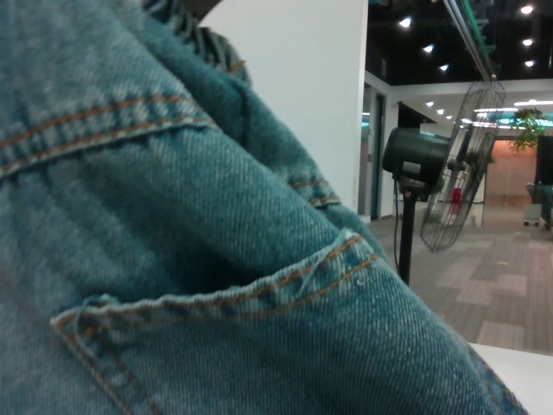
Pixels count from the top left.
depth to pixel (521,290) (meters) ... 3.45
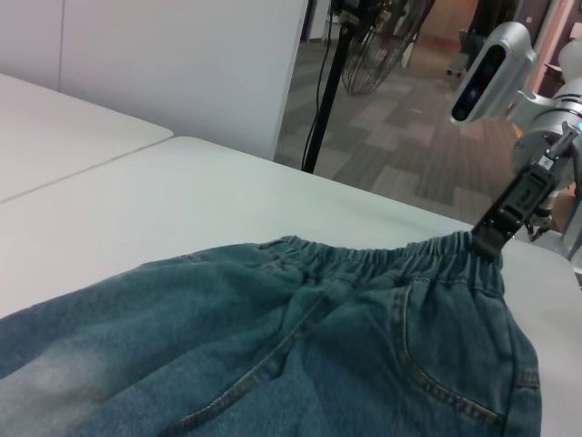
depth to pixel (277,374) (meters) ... 0.36
